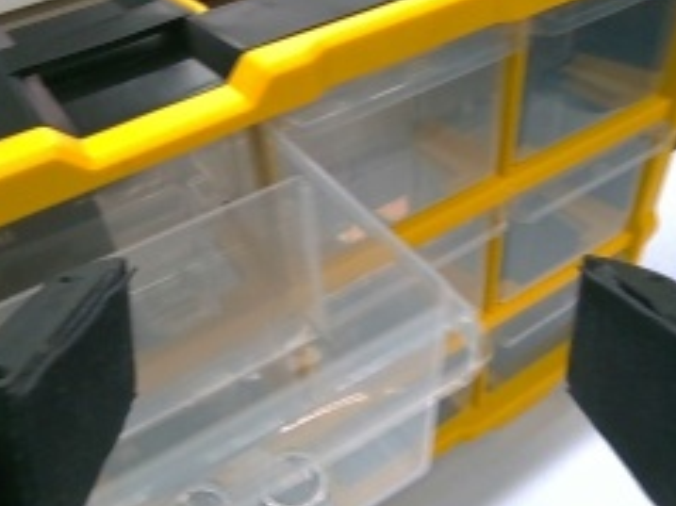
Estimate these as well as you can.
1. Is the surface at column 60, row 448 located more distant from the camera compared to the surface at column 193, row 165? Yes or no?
no
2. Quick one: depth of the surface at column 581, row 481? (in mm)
411
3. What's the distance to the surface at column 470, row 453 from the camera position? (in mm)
431
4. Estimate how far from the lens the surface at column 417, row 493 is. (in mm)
412
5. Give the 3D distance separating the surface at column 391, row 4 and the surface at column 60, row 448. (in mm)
193
